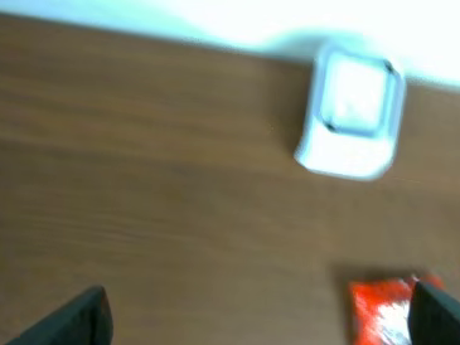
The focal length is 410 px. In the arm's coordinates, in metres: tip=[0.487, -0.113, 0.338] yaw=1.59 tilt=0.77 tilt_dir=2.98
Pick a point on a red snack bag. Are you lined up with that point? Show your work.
Red snack bag: at (381, 297)
Spot straight below the gripper: (204, 293)
Error right in the picture ~ 0.183 m
Error up in the picture ~ -0.004 m
Picture right, in the arm's axes = (cos(yaw), sin(yaw)) = (cos(1.59), sin(1.59)) = (-0.019, 1.000)
Picture up, in the arm's axes = (-sin(yaw), cos(yaw)) = (-1.000, -0.019)
Move = error right * picture right + error up * picture up = 0.183 * (-0.019, 1.000) + (-0.004) * (-1.000, -0.019) = (0.001, 0.183) m
Target = tip + move = (0.487, -0.113) + (0.001, 0.183) = (0.488, 0.070) m
Length of the move = sqrt(0.001**2 + 0.183**2) = 0.183 m
Lined up (within 0.02 m)? 0.183 >= 0.02, so no
